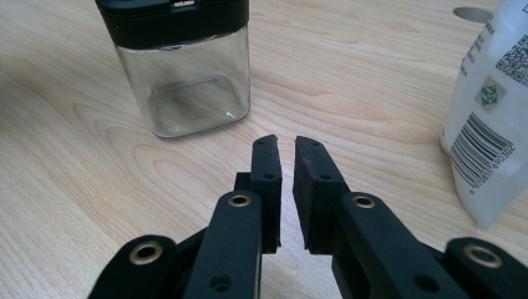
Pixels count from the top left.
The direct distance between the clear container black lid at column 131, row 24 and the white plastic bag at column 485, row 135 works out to 17.0 centimeters.
